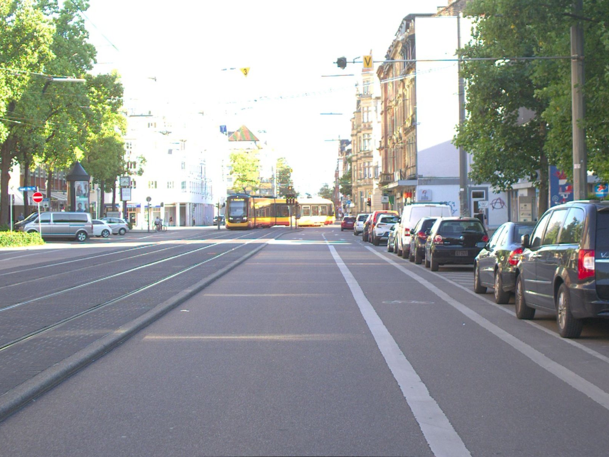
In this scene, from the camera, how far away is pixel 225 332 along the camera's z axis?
55.4 ft

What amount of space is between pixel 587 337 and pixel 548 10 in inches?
748

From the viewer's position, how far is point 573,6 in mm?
34507

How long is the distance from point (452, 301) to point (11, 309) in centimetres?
776

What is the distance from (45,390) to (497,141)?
42029 millimetres

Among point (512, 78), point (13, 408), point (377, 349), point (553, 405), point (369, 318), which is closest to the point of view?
point (13, 408)

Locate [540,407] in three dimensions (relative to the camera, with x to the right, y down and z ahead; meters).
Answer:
(1.93, 1.45, 10.70)

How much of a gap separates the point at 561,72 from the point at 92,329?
1053 inches

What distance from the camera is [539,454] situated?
8.51 metres

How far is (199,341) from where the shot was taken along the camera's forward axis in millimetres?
15613

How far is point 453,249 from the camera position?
34974mm

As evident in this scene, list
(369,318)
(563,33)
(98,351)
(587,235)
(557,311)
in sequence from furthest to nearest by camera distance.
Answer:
(563,33) > (369,318) > (557,311) > (587,235) > (98,351)

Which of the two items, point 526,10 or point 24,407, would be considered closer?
point 24,407

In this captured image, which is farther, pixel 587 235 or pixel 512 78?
pixel 512 78

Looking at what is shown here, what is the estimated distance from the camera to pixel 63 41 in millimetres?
75807

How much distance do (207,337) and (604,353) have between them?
480 centimetres

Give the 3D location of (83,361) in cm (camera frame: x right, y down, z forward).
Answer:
(-216, 129, 1272)

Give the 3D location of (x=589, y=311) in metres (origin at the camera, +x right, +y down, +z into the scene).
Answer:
(3.47, 1.01, 15.94)

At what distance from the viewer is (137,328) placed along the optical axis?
16330 millimetres

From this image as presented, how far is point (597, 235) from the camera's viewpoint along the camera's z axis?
15818 mm

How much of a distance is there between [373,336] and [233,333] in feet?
5.89

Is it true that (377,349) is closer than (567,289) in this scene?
Yes

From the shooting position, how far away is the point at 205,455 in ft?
27.4
